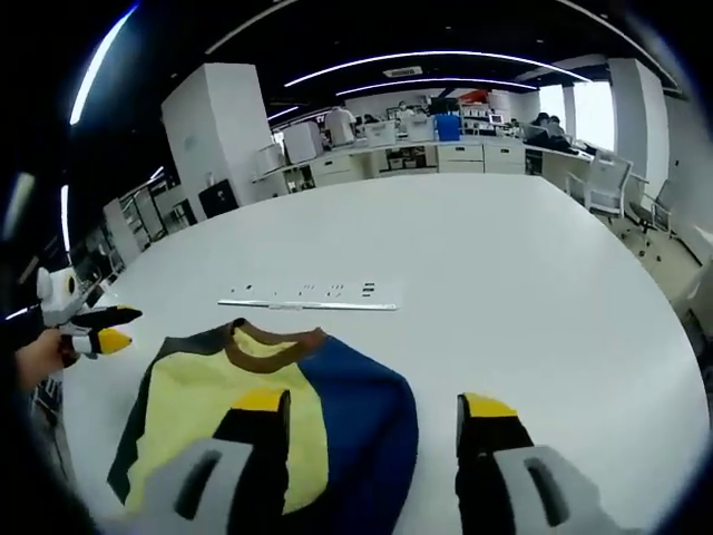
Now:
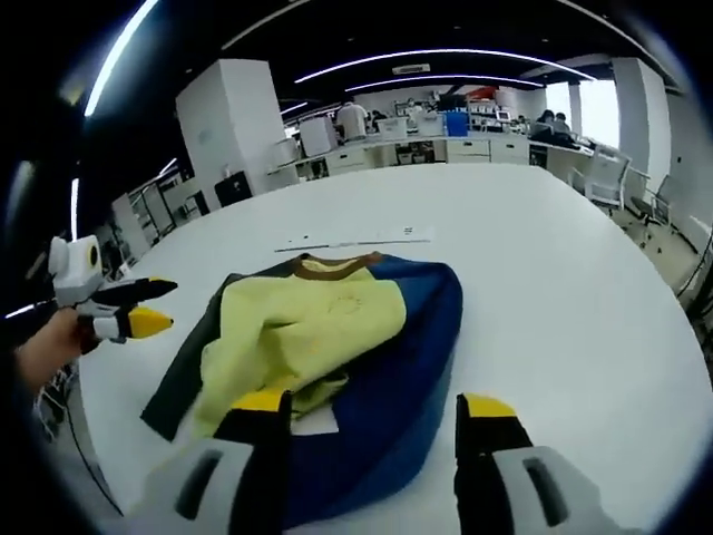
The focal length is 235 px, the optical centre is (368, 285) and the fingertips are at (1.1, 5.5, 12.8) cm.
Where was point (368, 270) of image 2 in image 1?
[299, 368]
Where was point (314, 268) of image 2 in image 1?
[244, 346]
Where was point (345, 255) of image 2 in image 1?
[284, 328]
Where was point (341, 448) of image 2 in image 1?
out of view
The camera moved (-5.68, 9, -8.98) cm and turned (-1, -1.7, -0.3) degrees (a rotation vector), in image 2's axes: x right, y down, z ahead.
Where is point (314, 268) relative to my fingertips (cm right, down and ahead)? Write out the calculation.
Match in image 1: (244, 346)
Lens distortion: too large to triangulate
Estimated depth ≈ 33.0 cm
Right of the camera ≈ -7.7 cm
Down from the camera ≈ -2.5 cm
From the fingertips = (right, down, depth) - fingertips = (-7.7, -2.5, 33.0) - (1.1, 5.5, 12.8) = (-8.8, -8.0, 20.2) cm
Between the fingers? no
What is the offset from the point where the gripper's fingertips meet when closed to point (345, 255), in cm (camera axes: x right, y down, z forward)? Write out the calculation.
Match in image 1: (284, 328)
Lens distortion: small
Without the rotation = (284, 328) rotated by (1, 1.7, 0.3) degrees = (292, 323)
Parallax in y = 323 - 255 = 68 px
Pixels from centre = 323 - 285 = 38 px
Depth = (focal length × move down - pixels from centre × move ahead) / parallax = (235 × 9 - 38 × (-8.98)) / 68 = (2115 - (-341.24)) / 68 = 2456.24 / 68 = 36.1 cm
Right of the camera = (x - centre x) × depth / focal length = (345 - 368) × 36.1 / 235 = -3.5 cm
Down from the camera = (y - centre y) × depth / focal length = (255 - 285) × 36.1 / 235 = -4.6 cm
From the fingertips = (right, down, depth) - fingertips = (-3.5, -4.6, 36.1) - (1.1, 5.5, 12.8) = (-4.6, -10.1, 23.3) cm
Between the fingers? no
